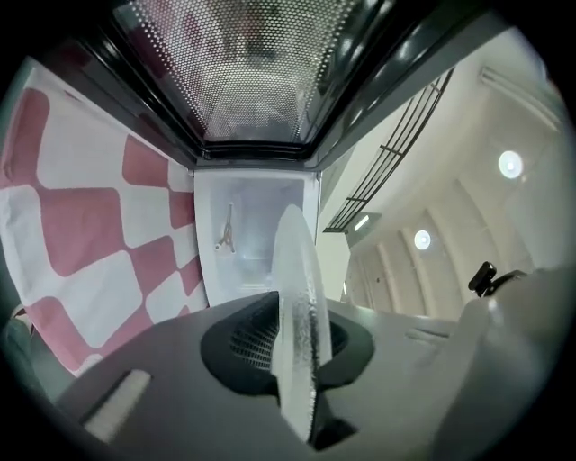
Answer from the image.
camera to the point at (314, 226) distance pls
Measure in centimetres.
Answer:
26.4 centimetres
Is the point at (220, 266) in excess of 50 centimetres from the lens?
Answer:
No
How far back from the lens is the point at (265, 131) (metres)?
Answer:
0.139 metres
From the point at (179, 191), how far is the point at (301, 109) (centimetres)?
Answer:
20.8 centimetres
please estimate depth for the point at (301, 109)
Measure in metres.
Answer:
0.101 metres
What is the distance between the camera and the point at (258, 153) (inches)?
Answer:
7.1 inches
